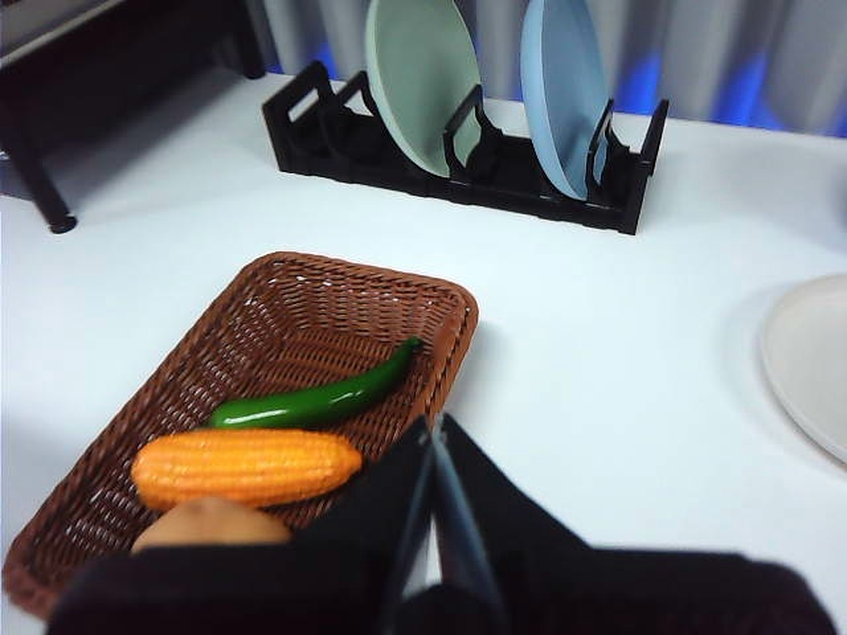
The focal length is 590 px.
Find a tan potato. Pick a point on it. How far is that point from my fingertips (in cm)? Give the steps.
Where the fingertips would meet: pixel (438, 459), depth ≈ 12.3 cm
Tan potato: pixel (211, 525), depth ≈ 32.1 cm
Ahead = object depth - fingertip depth = 32.1 - 12.3 = 19.8 cm
Right of the fingertips ≈ -12.0 cm
Down from the fingertips ≈ 8.3 cm
Straight-line distance = √(ahead² + right² + down²) = √(19.8² + (-12.0)² + 8.3²) = 24.6 cm
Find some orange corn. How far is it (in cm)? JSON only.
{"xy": [245, 467], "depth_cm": 35.8}
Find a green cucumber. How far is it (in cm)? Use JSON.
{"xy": [318, 401], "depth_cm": 40.6}
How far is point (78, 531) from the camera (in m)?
0.35
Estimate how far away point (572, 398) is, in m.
0.45
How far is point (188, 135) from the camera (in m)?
0.77
